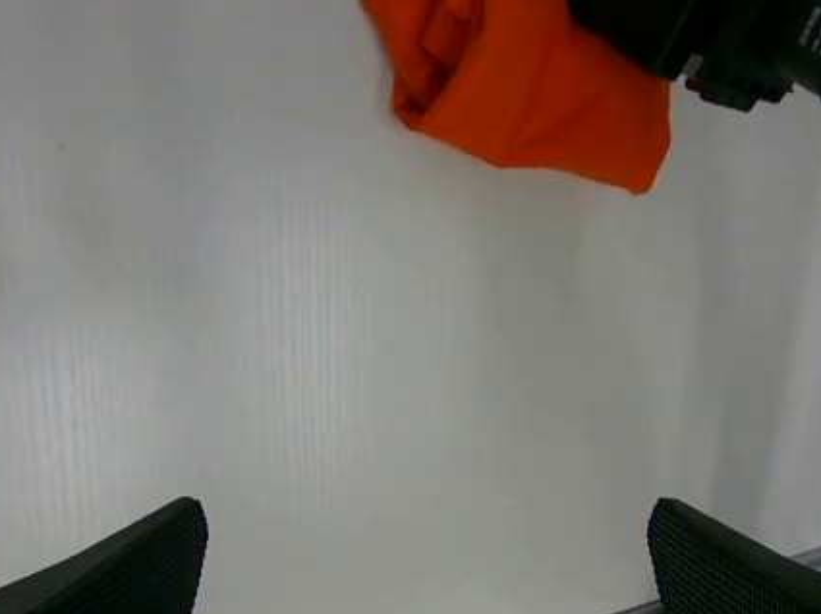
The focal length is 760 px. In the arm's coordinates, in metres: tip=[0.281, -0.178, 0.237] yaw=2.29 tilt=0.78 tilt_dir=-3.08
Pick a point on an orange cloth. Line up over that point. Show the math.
Orange cloth: pixel (503, 80)
Where the gripper would land: (160, 336)
Offset right in the picture ~ 0.155 m
Offset up in the picture ~ 0.112 m
Picture right, in the arm's axes = (cos(yaw), sin(yaw)) = (cos(2.29), sin(2.29)) = (-0.659, 0.752)
Picture up, in the arm's axes = (-sin(yaw), cos(yaw)) = (-0.752, -0.659)
Move = offset right * picture right + offset up * picture up = 0.155 * (-0.659, 0.752) + 0.112 * (-0.752, -0.659) = (-0.186, 0.043) m
Target = tip + move = (0.281, -0.178) + (-0.186, 0.043) = (0.095, -0.135) m
Distance to move = sqrt((-0.186)**2 + 0.043**2) = 0.191 m
Lined up before moving (within 0.02 m)? 0.191 >= 0.02, so no
